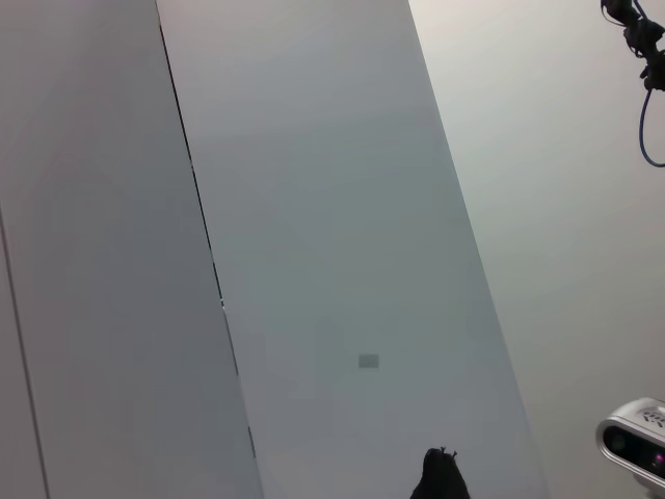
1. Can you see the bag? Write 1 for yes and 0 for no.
0
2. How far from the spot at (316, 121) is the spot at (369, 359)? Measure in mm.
around 374 millimetres
